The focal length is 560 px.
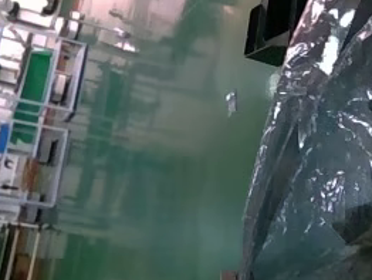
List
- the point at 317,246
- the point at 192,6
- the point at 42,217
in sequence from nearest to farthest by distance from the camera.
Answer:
1. the point at 317,246
2. the point at 192,6
3. the point at 42,217

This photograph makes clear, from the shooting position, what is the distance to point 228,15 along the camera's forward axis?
3.131 meters

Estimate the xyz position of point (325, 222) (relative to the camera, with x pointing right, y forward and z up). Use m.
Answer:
(0.041, 0.165, -0.024)

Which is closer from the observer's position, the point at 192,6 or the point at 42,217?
the point at 192,6

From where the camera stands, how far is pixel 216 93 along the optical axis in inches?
120.21

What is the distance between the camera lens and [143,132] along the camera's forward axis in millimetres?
4067

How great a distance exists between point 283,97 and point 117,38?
17.363 ft

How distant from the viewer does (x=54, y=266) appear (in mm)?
5821

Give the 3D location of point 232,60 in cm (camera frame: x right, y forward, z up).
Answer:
(24.9, 295.7, 42.8)

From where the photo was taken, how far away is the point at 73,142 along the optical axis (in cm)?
611.5

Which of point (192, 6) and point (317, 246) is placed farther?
point (192, 6)

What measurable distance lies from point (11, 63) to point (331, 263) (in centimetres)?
629.7

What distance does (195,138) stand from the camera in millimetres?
3203

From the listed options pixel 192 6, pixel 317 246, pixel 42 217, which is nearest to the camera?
pixel 317 246

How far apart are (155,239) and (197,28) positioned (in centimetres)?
133.4

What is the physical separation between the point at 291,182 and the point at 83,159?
5.566m

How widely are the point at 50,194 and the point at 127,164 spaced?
223.0 cm

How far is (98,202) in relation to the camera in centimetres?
483.0

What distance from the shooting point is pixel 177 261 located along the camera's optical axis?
307.6 centimetres

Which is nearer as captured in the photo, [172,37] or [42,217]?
[172,37]

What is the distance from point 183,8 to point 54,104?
2783 mm

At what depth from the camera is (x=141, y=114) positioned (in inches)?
166.59

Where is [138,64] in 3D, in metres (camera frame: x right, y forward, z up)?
(-0.384, 4.547, 0.619)
